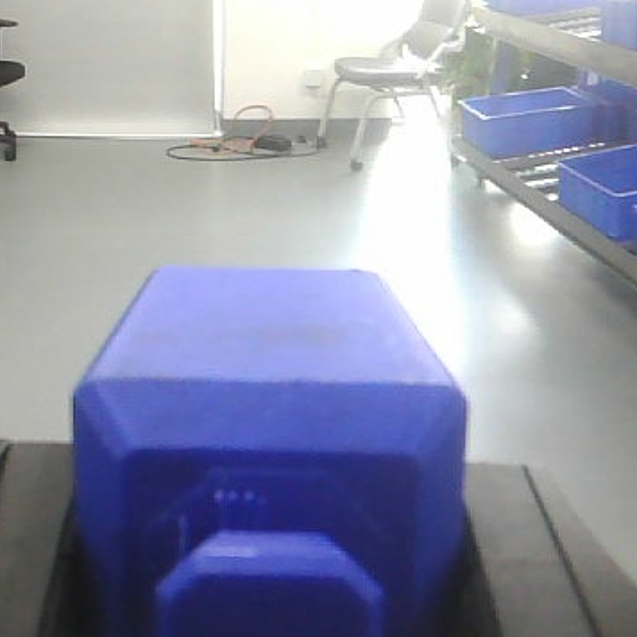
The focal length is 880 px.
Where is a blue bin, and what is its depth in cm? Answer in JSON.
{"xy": [269, 419], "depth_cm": 8.6}
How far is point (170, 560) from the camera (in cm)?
8.6
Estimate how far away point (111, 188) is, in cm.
365.2
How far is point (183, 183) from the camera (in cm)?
375.8
